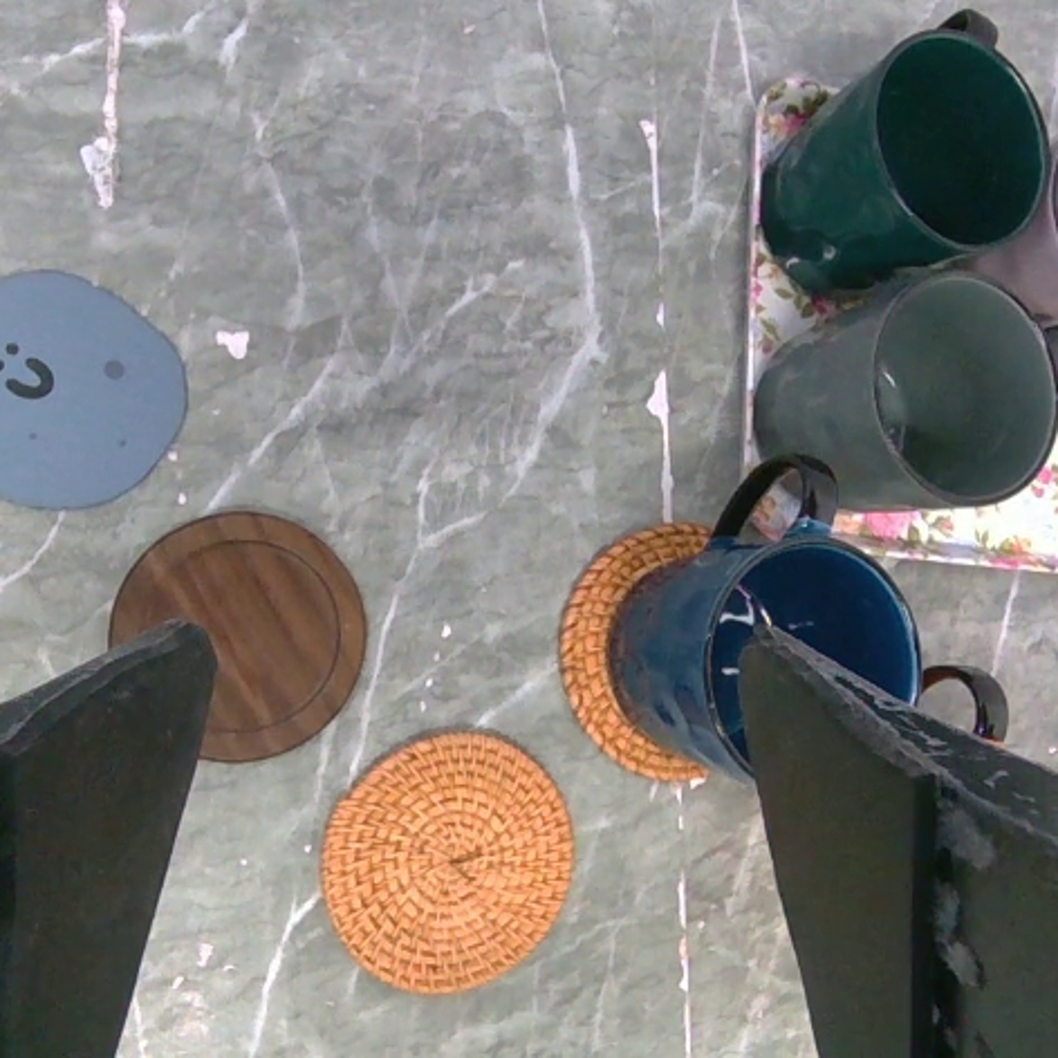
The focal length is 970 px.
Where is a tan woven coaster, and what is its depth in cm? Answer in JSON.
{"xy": [449, 828], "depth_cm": 37.1}
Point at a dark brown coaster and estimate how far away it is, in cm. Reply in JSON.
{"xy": [236, 574], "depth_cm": 35.1}
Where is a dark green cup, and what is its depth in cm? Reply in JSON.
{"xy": [935, 162], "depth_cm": 41.9}
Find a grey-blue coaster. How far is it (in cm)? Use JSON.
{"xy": [45, 386], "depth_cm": 33.8}
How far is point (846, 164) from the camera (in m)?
0.375
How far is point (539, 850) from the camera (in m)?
0.382
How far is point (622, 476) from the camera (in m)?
0.411
